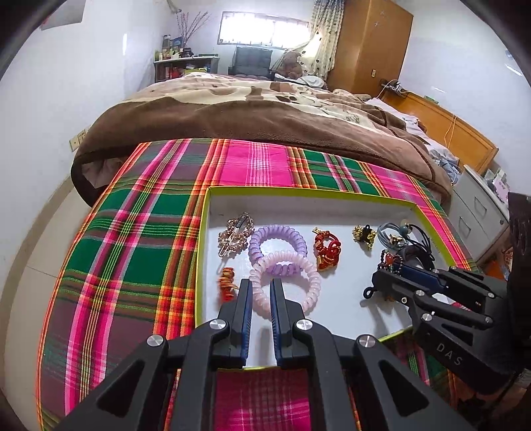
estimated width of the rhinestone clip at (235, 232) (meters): 0.04
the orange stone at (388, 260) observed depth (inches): 6
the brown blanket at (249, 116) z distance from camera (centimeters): 60
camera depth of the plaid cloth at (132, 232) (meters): 0.17
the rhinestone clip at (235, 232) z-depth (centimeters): 19
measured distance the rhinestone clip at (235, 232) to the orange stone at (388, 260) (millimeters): 143
